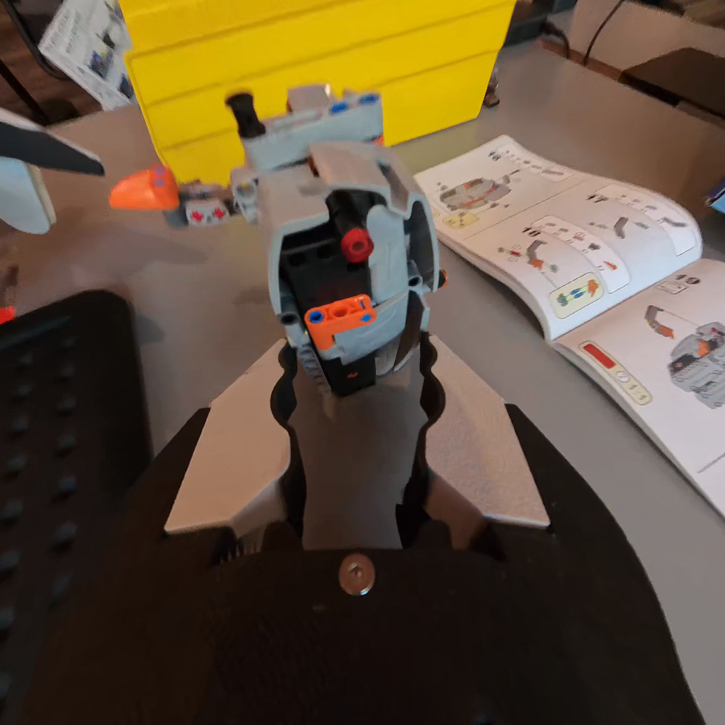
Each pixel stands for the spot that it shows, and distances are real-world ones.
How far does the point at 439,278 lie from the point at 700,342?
15.8cm

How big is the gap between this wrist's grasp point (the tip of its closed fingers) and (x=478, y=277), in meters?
0.106

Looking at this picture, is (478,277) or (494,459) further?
(478,277)

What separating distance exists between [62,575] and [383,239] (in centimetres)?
17.9

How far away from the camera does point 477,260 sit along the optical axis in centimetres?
19.9

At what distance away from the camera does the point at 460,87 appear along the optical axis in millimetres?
264

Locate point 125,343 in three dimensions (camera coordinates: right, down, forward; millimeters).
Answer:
(-148, -12, 189)

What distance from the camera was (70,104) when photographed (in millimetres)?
1832

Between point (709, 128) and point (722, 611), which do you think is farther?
point (709, 128)

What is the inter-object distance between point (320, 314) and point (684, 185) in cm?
31.2

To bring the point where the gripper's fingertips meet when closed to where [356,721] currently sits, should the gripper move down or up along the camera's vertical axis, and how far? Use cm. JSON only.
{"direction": "down", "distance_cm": 5.7}

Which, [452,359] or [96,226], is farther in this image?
[96,226]

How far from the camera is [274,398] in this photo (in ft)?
0.309

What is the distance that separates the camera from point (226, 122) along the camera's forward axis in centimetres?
21.5

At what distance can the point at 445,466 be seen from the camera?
0.073m

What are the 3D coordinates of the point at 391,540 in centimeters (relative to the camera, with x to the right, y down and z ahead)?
(1.3, 8.1, 13.8)

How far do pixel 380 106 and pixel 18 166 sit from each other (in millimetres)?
177

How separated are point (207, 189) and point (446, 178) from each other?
199 millimetres

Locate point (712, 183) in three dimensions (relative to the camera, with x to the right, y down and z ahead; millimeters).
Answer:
(265, -135, 230)

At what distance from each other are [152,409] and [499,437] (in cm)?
18.7

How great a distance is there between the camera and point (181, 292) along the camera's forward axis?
0.719ft

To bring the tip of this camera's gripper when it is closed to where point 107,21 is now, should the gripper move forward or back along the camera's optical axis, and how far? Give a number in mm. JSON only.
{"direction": "forward", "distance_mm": 722}

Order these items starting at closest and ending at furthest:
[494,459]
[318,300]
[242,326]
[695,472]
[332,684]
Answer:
[332,684], [494,459], [318,300], [695,472], [242,326]

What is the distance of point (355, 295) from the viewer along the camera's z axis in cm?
10.2

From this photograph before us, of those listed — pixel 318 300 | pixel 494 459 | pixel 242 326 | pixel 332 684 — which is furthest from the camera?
pixel 242 326

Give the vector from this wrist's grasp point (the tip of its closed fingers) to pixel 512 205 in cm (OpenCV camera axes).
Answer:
(11.2, -10.3, 7.1)

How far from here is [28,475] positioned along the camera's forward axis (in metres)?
0.143
